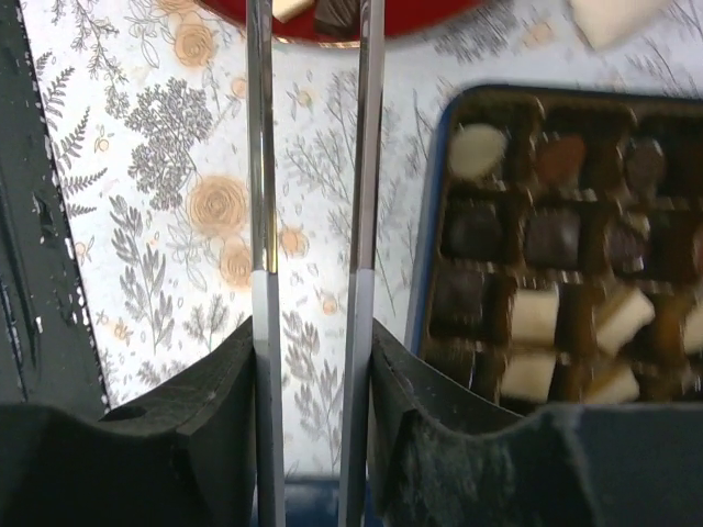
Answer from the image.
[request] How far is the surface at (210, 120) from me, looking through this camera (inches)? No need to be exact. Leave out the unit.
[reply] 12
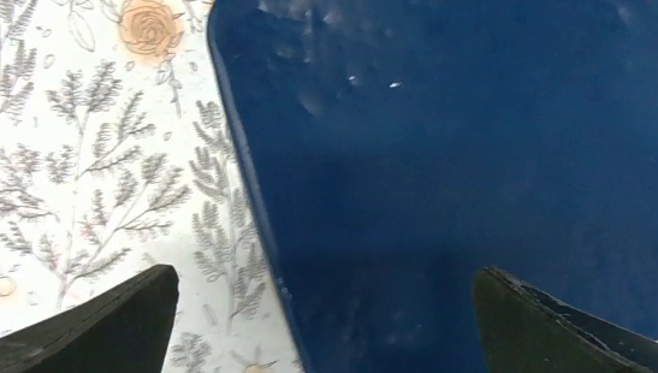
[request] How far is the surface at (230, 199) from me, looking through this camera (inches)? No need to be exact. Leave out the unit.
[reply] 10
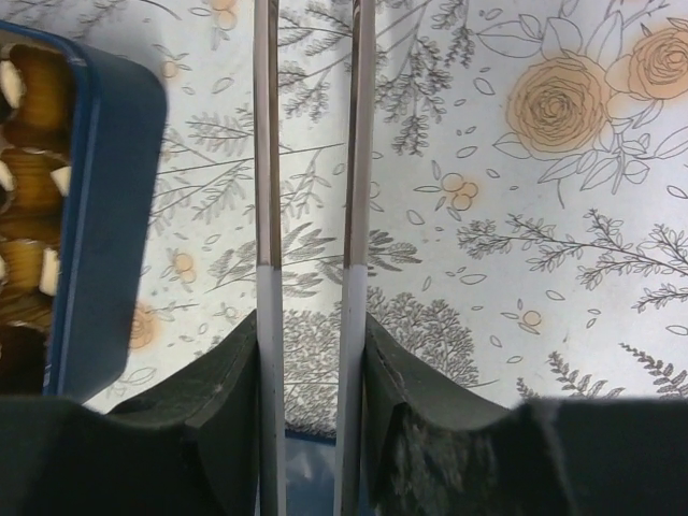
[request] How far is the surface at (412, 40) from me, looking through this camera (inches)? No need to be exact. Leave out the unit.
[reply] 8
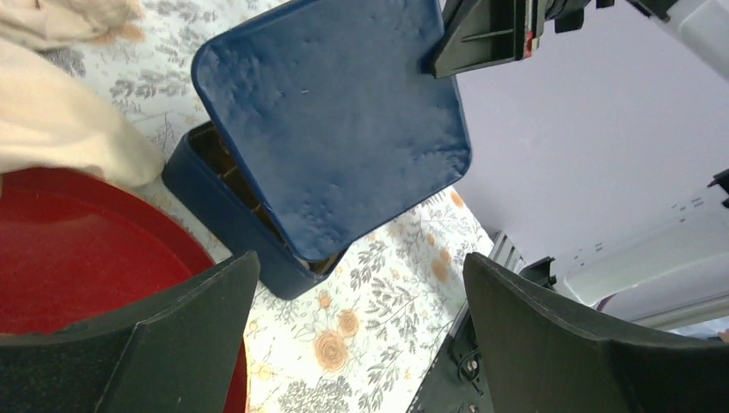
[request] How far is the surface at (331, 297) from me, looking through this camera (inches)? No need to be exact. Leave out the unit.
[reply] 16
